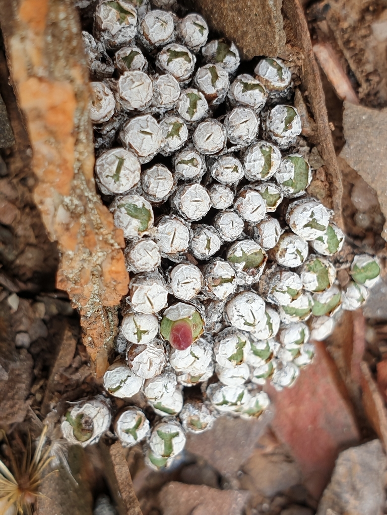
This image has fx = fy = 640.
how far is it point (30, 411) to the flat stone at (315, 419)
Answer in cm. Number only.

6.4

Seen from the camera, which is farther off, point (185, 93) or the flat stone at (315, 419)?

flat stone at (315, 419)

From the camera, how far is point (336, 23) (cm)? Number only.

13.5

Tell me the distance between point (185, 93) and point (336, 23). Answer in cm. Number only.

3.9

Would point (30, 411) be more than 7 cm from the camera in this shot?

yep

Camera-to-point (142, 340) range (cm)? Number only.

12.1

